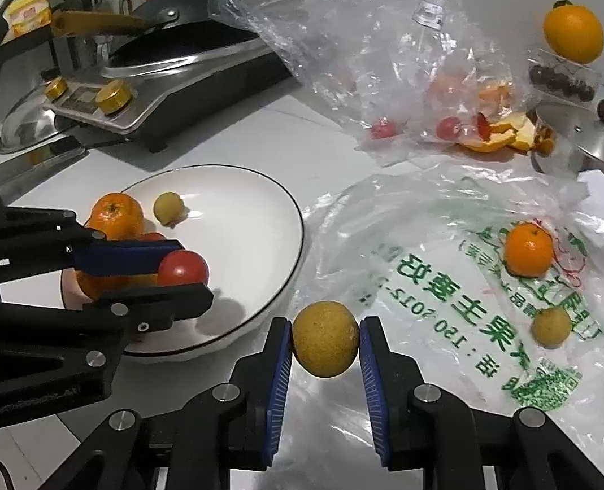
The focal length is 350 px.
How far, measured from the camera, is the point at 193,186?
28.4 centimetres

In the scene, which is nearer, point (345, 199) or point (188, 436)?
point (188, 436)

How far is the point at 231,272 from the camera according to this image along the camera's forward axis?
23.3cm

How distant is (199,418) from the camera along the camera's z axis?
69mm

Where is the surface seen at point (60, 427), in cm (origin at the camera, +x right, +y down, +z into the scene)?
(-14.9, 11.2, 15.2)

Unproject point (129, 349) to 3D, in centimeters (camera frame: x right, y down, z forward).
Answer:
(-9.5, 5.7, 16.8)

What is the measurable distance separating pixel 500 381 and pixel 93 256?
231 mm

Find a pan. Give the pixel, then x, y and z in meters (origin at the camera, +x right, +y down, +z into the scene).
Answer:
[172,53], at (-0.177, -0.252, 0.389)

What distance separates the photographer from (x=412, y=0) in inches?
11.35

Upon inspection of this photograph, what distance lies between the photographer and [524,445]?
5.2cm

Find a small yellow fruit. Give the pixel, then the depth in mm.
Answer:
(551, 327), 169 mm

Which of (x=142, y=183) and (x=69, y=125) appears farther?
(x=69, y=125)

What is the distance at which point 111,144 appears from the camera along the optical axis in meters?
0.41

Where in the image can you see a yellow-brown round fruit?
(325,339)

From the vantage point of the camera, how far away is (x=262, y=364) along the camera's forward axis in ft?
0.31

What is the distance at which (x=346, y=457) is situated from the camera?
147 millimetres

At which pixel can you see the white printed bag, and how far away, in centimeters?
(443, 296), 21.8 centimeters

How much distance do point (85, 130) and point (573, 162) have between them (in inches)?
25.96

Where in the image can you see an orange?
(573,27)

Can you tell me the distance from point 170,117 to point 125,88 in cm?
6.5

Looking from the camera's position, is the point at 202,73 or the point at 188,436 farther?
the point at 202,73

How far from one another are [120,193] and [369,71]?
0.890 ft
